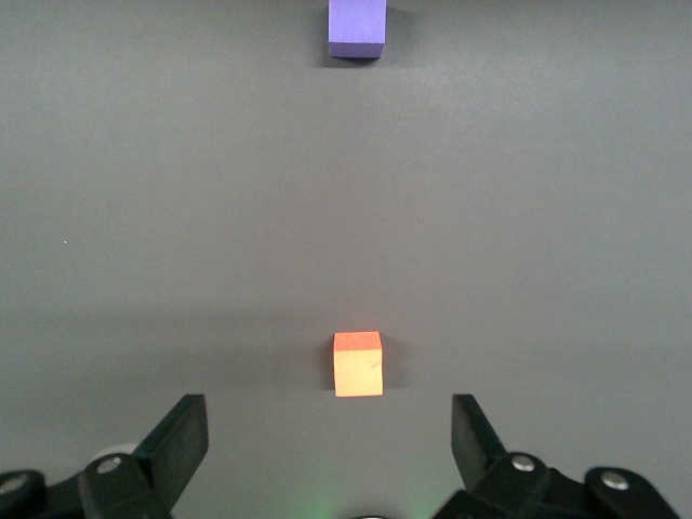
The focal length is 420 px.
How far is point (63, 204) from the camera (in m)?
0.54
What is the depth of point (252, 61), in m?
0.51
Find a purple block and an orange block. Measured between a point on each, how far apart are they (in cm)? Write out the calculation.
Purple block: at (357, 28), depth: about 44.7 cm
Orange block: at (359, 364), depth: about 52.9 cm
Gap across the image: about 38.1 cm
Depth gap = 52.9 - 44.7 = 8.2 cm
Distance = sqrt(gap across the image^2 + depth gap^2) = sqrt(38.1^2 + 8.2^2) = 39.0 cm
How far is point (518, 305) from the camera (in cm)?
57.3
